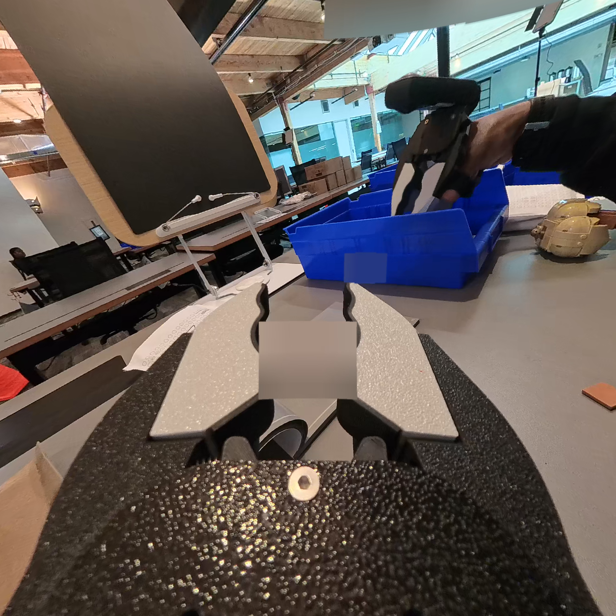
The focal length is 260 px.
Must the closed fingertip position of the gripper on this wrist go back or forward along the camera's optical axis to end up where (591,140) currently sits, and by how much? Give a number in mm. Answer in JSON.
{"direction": "forward", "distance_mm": 143}

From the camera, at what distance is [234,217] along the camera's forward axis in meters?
2.53

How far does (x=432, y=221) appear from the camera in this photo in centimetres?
29.1

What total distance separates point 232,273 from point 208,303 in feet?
5.92

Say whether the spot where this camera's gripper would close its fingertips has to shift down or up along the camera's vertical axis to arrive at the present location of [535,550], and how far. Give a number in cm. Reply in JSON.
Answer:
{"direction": "down", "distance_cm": 5.3}

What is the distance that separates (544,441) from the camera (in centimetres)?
15.8

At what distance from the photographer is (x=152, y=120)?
45.6 cm

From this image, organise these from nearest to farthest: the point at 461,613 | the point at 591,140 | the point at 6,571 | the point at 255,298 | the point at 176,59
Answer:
the point at 461,613, the point at 255,298, the point at 6,571, the point at 591,140, the point at 176,59

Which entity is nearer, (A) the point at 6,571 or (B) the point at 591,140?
(A) the point at 6,571

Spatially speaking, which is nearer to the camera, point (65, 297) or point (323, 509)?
point (323, 509)

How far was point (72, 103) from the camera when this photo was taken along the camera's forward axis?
40.3 centimetres

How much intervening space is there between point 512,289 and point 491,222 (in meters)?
0.11

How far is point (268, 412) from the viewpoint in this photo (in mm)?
74

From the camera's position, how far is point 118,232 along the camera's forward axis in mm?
430

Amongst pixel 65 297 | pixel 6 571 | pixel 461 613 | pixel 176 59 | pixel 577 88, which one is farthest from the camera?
pixel 577 88

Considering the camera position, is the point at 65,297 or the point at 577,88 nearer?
the point at 65,297

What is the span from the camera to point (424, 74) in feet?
16.15

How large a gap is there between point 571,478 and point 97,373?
0.54 metres

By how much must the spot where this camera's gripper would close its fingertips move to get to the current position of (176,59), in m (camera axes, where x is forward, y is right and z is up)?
(0.349, -0.250, 0.462)

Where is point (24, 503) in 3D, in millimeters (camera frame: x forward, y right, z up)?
(215, -236, -163)

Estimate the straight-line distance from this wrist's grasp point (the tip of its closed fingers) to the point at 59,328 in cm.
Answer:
160.9

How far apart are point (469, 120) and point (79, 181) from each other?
0.56 m

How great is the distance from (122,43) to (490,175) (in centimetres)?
66.0

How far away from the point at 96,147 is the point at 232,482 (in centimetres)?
56.7

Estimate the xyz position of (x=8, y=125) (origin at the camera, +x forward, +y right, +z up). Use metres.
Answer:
(4.756, -5.518, 3.351)

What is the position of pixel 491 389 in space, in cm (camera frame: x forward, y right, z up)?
(19.6, 14.0, -6.2)

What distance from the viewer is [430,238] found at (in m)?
0.30
